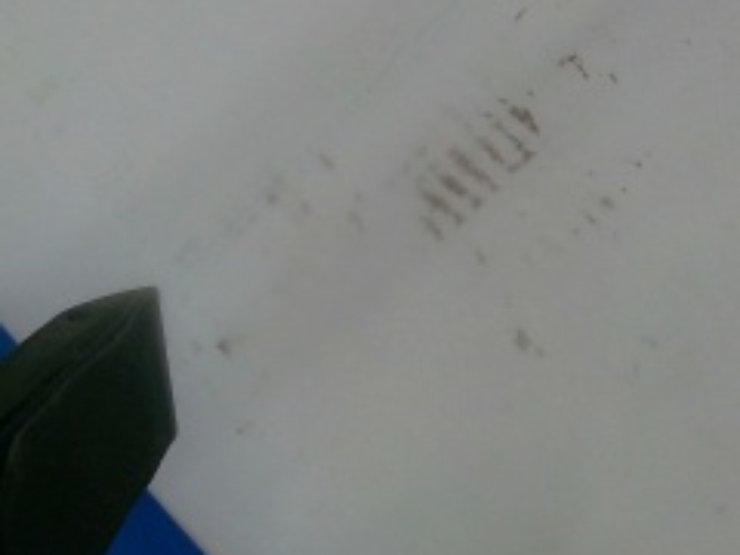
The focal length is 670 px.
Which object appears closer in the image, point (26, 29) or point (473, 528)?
point (473, 528)

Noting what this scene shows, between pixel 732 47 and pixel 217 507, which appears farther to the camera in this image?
pixel 217 507

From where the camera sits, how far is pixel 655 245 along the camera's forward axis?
304 millimetres

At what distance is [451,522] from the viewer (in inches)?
12.64

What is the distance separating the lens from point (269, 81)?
32.5 cm

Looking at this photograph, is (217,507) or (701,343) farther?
(217,507)

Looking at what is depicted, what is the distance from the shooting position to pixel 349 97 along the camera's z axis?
1.050 feet

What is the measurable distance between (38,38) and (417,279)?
22.1 centimetres

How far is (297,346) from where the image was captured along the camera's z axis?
0.328 meters

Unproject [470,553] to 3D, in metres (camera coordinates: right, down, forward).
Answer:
(0.049, 0.135, 0.320)

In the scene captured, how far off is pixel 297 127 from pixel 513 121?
102 mm

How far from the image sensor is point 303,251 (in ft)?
1.069

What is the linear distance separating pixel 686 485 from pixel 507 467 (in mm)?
85

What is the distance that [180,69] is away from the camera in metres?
0.331

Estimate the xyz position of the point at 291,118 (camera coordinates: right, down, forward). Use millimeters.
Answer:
(-37, -76, 324)

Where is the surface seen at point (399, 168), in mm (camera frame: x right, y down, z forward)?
(14, -52, 318)

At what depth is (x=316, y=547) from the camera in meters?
0.330

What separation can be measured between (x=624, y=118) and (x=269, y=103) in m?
0.167

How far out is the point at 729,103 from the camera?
29.7cm

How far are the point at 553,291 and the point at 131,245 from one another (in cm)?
20.7

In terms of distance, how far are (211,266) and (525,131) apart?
0.538 feet
